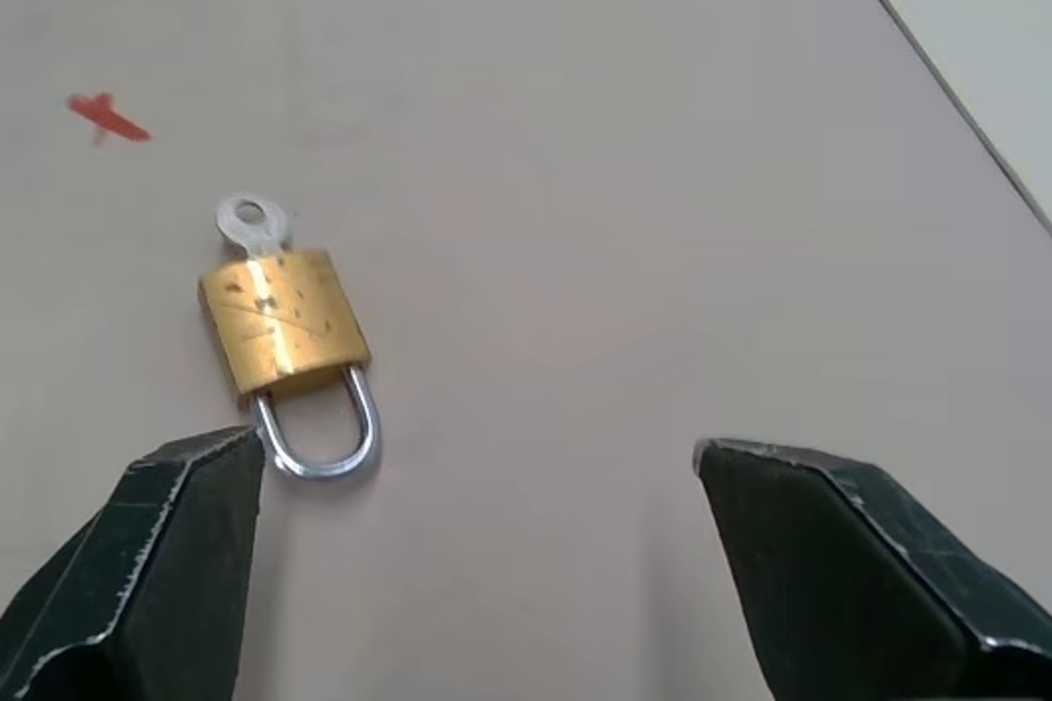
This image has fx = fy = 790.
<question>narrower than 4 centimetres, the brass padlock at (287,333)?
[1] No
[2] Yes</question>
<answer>2</answer>
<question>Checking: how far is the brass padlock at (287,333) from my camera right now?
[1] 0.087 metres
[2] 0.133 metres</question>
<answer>2</answer>
